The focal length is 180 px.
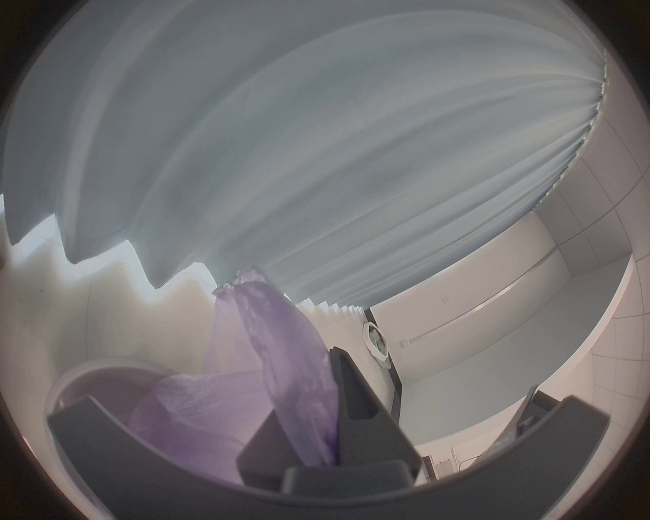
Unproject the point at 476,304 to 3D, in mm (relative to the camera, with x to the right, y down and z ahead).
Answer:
(1747, 503, 1596)

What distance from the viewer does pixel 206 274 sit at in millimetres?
498

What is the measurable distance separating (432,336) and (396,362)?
0.528m

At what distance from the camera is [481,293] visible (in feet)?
5.220

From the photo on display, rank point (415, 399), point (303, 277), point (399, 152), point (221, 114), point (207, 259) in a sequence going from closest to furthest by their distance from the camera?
point (221, 114) < point (399, 152) < point (207, 259) < point (303, 277) < point (415, 399)

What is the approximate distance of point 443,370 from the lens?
5.288ft

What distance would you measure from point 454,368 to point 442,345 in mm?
327

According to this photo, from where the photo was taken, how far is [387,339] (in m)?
1.967

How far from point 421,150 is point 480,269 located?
2090 millimetres

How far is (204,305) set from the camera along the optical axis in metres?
0.487

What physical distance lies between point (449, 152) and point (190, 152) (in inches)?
21.24

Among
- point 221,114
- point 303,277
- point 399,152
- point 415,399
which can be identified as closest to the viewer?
point 221,114

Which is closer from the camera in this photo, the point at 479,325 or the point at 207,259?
the point at 207,259

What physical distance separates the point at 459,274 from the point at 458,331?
0.671 m

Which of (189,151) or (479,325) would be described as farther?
(479,325)

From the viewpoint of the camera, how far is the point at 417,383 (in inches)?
64.92

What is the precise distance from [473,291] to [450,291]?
0.279 meters

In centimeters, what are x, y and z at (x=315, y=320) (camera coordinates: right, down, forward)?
(-5.3, 34.3, 98.0)

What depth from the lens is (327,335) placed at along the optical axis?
1.014m

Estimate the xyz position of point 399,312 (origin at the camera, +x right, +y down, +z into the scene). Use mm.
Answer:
(896, 626, 1975)

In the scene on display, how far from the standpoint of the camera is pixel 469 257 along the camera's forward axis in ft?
5.620

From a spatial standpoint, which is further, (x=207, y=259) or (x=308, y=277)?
(x=308, y=277)

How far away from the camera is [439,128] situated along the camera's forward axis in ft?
0.967
